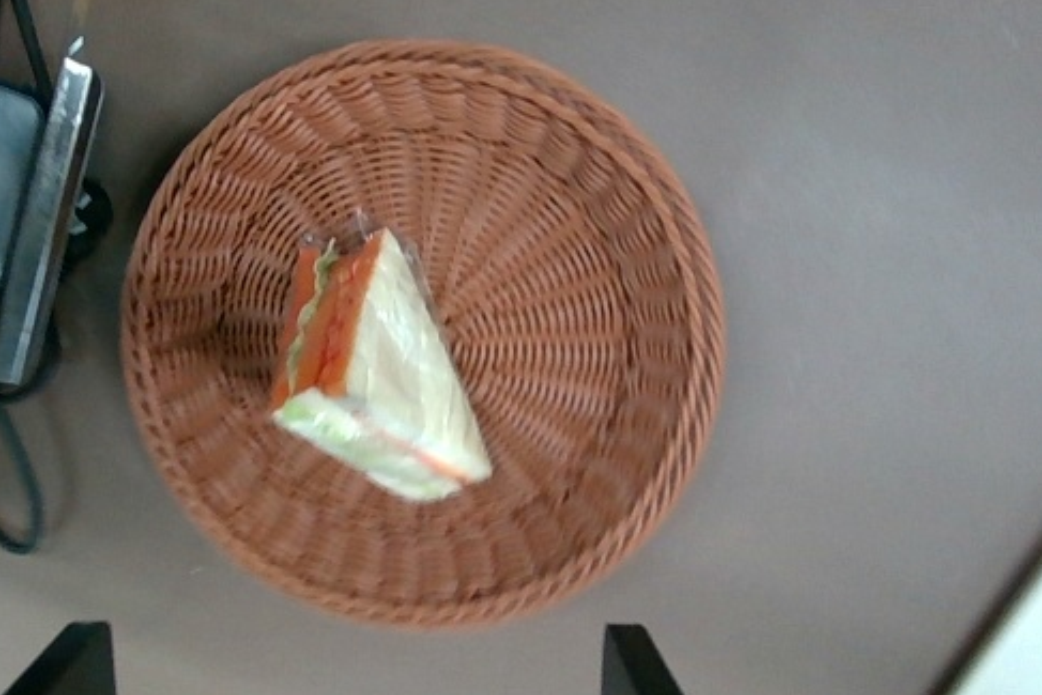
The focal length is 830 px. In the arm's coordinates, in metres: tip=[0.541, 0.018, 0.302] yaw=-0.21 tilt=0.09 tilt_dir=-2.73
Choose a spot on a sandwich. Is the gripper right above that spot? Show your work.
Sandwich: pixel (366, 385)
Where the gripper would land: (436, 372)
Error right in the picture ≈ -0.024 m
Error up in the picture ≈ 0.008 m
Picture right, in the arm's axes = (cos(yaw), sin(yaw)) = (cos(-0.21), sin(-0.21)) = (0.978, -0.208)
Picture up, in the arm's axes = (-sin(yaw), cos(yaw)) = (0.208, 0.978)
Move = error right × picture right + error up × picture up = -0.024 × (0.978, -0.208) + 0.008 × (0.208, 0.978) = (-0.022, 0.013) m
Goal = tip + move = (0.541, 0.018) + (-0.022, 0.013) = (0.519, 0.031) m
Distance to move = √((-0.022)² + 0.013²) = 0.026 m
Lined up (within 0.02 m)? 0.026 ≥ 0.02, so no
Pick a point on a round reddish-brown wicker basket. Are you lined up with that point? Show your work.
Round reddish-brown wicker basket: pixel (553, 225)
Where the gripper would land: (436, 372)
Error right in the picture ≈ 0.058 m
Error up in the picture ≈ 0.065 m
Picture right, in the arm's axes = (cos(yaw), sin(yaw)) = (cos(-0.21), sin(-0.21)) = (0.978, -0.208)
Picture up, in the arm's axes = (-sin(yaw), cos(yaw)) = (0.208, 0.978)
Move = error right × picture right + error up × picture up = 0.058 × (0.978, -0.208) + 0.065 × (0.208, 0.978) = (0.070, 0.052) m
Goal = tip + move = (0.541, 0.018) + (0.070, 0.052) = (0.611, 0.070) m
Distance to move = √(0.070² + 0.052²) = 0.087 m
Lined up (within 0.02 m)? 0.087 ≥ 0.02, so no
